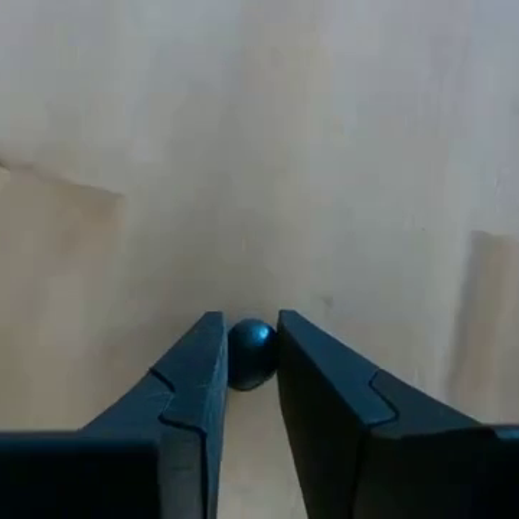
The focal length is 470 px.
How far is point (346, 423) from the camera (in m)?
0.064
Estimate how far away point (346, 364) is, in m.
0.077
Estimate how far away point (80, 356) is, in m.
0.112
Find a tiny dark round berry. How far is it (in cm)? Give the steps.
Location: (251, 359)
Edges: (253, 319), (253, 388)
Size in pixels = 388 - 319 = 69 px
Actual size ≈ 1.5 cm
Depth = focal length * actual size / size in pixels = 470 * 1.5 / 69 = 10.2 cm
